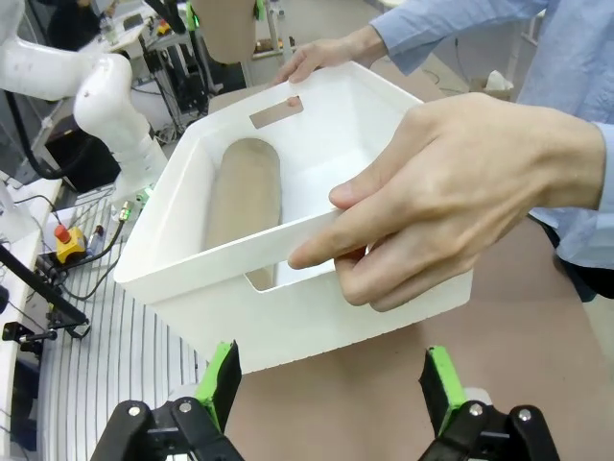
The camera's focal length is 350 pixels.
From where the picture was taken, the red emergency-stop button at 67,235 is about 75 cm away.
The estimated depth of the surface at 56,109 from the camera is 338 cm.
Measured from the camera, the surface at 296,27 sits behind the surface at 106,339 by 269 cm.
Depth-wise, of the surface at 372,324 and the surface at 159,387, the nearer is the surface at 372,324.
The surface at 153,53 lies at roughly 182 cm from the camera.
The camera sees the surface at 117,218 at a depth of 83 cm.
